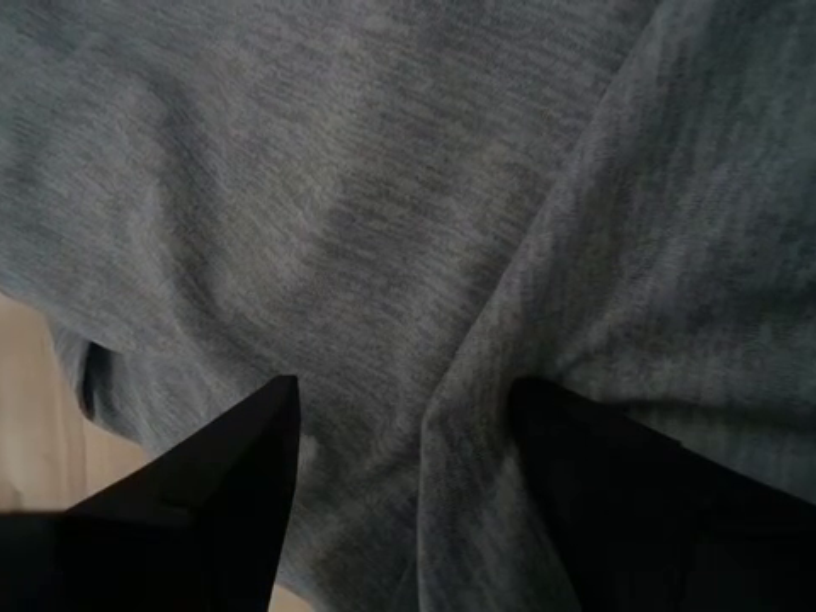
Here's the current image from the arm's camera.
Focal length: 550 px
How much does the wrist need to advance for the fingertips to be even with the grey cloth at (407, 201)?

1.3 cm

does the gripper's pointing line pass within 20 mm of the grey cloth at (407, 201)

no

